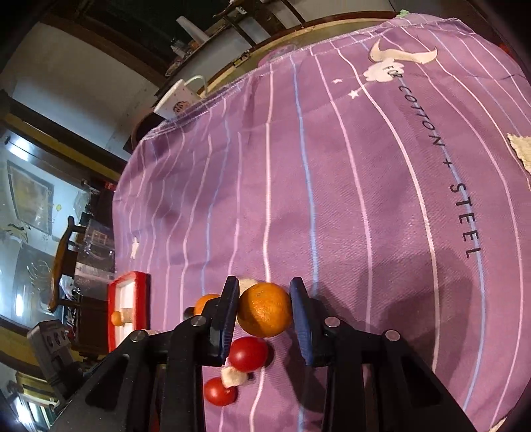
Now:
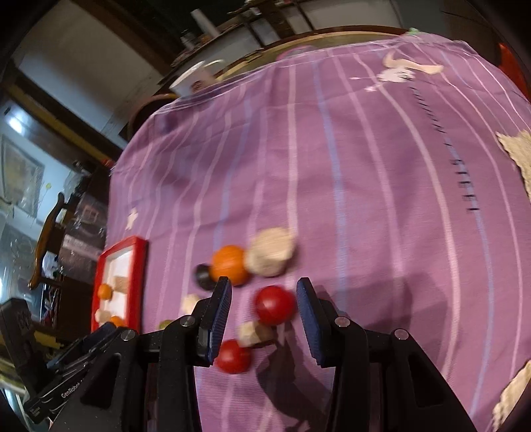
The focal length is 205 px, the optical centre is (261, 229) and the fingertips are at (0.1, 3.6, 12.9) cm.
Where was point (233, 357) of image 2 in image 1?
[218, 394]
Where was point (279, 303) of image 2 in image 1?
[254, 353]
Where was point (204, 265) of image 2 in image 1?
[194, 308]
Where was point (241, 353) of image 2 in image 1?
[227, 391]
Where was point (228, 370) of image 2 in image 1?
[215, 403]
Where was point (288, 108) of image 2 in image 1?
[266, 128]
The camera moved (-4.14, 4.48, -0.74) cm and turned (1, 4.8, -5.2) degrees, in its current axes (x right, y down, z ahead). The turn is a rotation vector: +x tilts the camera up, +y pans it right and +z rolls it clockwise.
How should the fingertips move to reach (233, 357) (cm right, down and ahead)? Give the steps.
In image 1: (218, 394)
Lens distortion: too large to triangulate
Depth by eye ~ 13.5 cm
Right of the camera ~ -2.2 cm
Down from the camera ~ 9.8 cm
From the fingertips = (right, down, depth) - fingertips = (-2.2, 9.8, 13.5) - (0.1, 3.6, 12.9) = (-2.3, 6.2, 0.6) cm
Between the fingers? no
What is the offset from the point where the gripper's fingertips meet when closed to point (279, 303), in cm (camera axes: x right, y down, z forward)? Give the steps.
In image 1: (254, 353)
Lens distortion: too large to triangulate
Depth by eye ~ 13.6 cm
Right of the camera ~ 1.3 cm
Down from the camera ~ 5.2 cm
From the fingertips = (right, down, depth) - fingertips = (1.3, 5.2, 13.6) - (0.1, 3.6, 12.9) = (1.2, 1.6, 0.7) cm
Between the fingers? maybe
